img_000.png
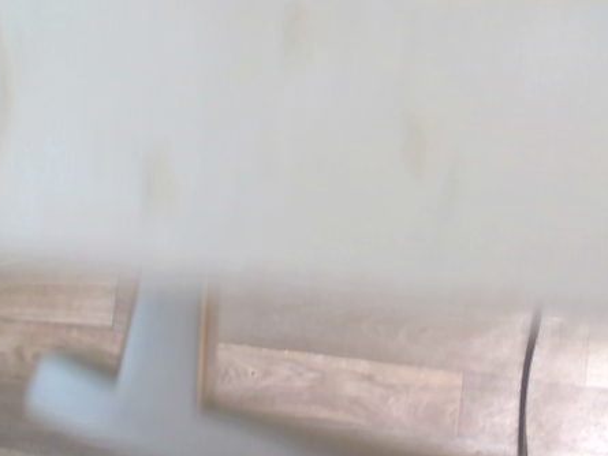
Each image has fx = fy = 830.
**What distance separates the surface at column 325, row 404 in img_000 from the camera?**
~880 millimetres.

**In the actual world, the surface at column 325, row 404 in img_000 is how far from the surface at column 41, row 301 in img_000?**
~323 millimetres.

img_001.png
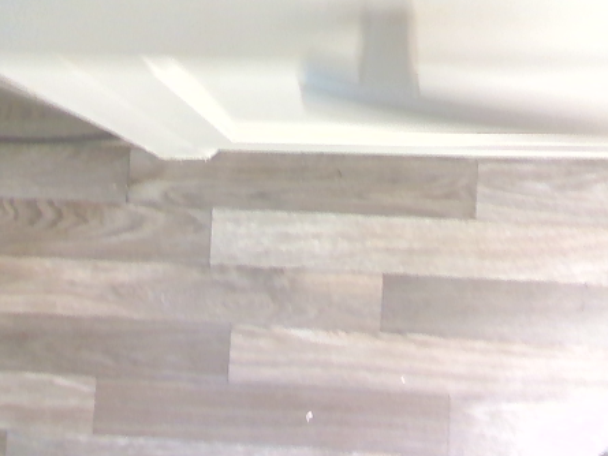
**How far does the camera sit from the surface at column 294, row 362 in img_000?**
~883 millimetres.

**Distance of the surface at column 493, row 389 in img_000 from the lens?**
~871 millimetres.

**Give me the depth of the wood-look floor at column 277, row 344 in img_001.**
~945 millimetres.

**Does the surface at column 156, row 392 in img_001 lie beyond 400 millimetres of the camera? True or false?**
True.

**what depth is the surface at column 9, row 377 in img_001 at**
~965 millimetres.

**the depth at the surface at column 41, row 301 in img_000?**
~900 millimetres.

